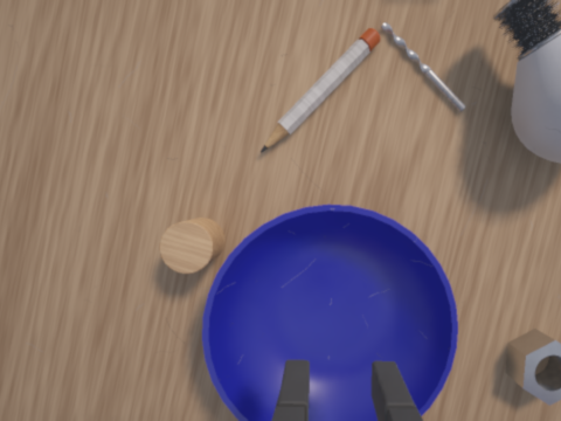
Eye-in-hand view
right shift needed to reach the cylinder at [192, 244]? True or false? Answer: false
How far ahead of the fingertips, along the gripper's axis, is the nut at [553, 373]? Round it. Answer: Something like 7 centimetres.
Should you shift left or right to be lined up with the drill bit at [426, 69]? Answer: The answer is right.
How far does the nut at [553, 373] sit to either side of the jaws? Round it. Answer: Estimate: 13 centimetres right.
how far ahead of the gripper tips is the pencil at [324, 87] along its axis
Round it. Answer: About 6 centimetres, forward only.
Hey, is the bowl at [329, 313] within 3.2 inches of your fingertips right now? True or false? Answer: true
